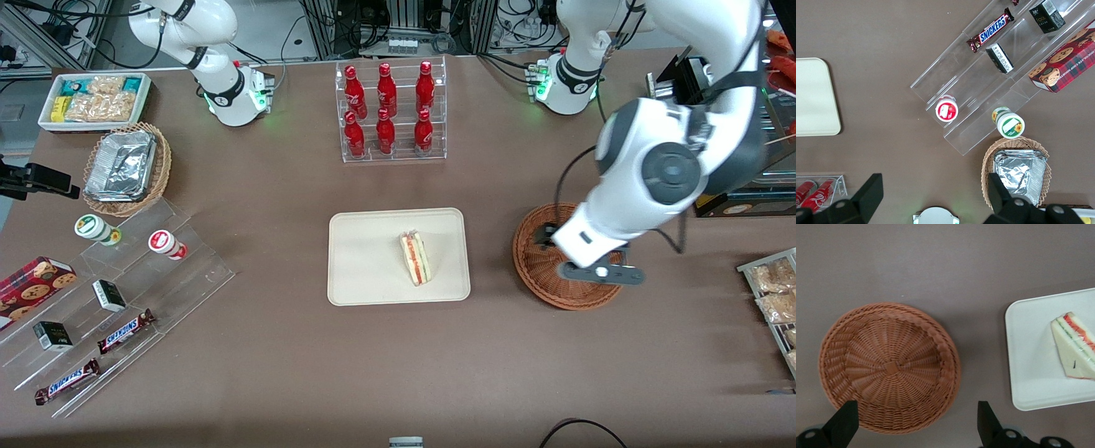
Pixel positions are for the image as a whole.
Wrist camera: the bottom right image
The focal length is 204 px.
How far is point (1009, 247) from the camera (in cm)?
41.0
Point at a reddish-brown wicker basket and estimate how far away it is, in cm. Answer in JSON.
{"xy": [888, 368], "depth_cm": 45.7}
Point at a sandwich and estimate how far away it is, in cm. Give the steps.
Position in the image: (1077, 348)
Endpoints: (1068, 312), (1088, 379)
Size in the image = √((1088 − 1068)² + (379 − 312)²) = 70 px
Actual size ≈ 14.2 cm
Depth = focal length × actual size / size in the image = 204 × 14.2 / 70 = 41.4 cm
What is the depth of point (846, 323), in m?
0.393
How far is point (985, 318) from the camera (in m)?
0.444
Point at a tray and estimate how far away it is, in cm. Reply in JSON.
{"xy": [1027, 346], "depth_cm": 45.7}
